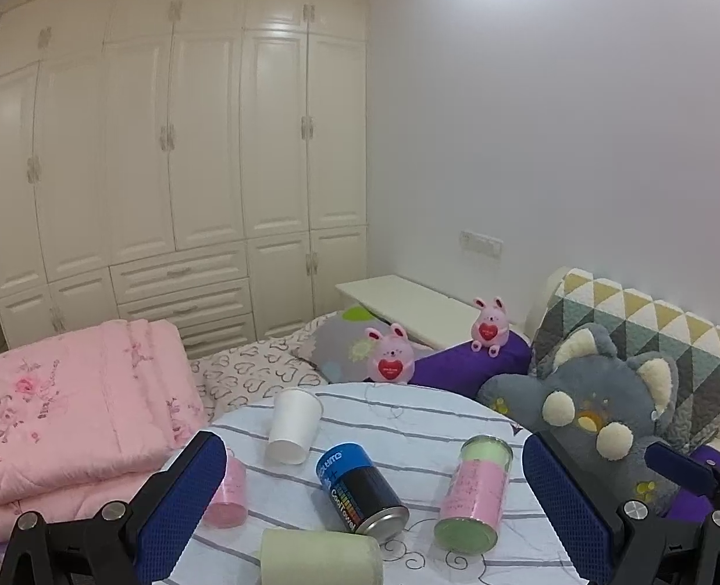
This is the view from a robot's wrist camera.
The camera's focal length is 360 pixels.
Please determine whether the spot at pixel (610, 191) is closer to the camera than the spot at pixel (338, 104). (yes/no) Yes.
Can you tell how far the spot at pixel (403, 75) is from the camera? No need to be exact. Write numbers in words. One hundred sixty-seven centimetres.
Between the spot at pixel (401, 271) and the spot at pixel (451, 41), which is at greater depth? The spot at pixel (401, 271).
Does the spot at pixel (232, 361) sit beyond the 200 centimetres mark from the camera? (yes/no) No.
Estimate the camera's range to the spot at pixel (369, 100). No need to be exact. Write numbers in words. One hundred ninety-seven centimetres.
